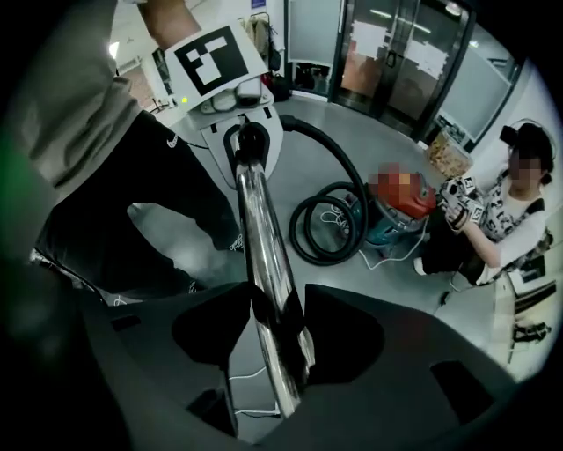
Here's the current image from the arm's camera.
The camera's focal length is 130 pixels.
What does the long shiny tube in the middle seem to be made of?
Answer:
Shiny metal
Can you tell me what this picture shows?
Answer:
A dark gripper is positioned around a shiny tube connected to a black hose, with a red and teal machine on the floor and two people nearby.
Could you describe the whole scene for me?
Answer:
This is a wide-angle indoor view with a grey floor and glass doors at the back. A shiny tube runs down the middle towards a dark gripper, and a black hose loops beside a red and teal machine. One person in dark trousers stands on the left, while another wearing a black cap is low down on the right.
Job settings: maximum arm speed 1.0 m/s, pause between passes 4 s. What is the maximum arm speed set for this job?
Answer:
The maximum arm speed is set to 1.0 m/s.
How much distance separates the camera from the hose coil @ (331,224)?
Answer:
82.3 centimeters
